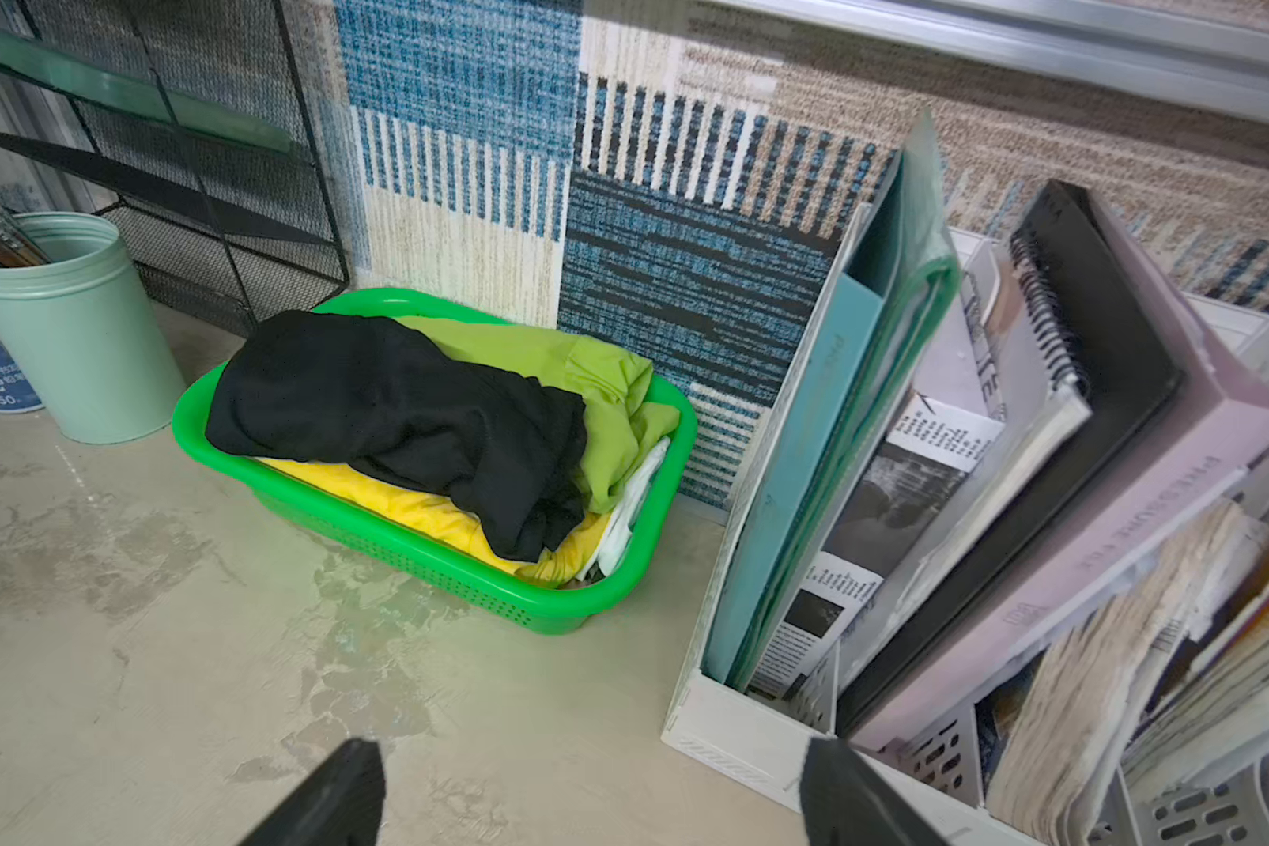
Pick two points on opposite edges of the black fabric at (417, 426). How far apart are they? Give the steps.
Real size ≈ 25.3 cm
Endpoints: (234, 357), (576, 487)
Apparent size = √((576 - 234)² + (487 - 357)²) = 366 px
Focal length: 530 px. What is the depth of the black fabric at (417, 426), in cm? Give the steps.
Distance from the camera = focal length × real size / apparent size = 530 × 25.3 / 366 = 36.6 cm
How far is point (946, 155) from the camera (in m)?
0.345
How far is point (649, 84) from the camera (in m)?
0.382
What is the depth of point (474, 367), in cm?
38.5
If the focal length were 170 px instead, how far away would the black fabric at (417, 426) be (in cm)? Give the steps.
Distance from the camera = focal length × real size / apparent size = 170 × 25.3 / 366 = 11.8 cm
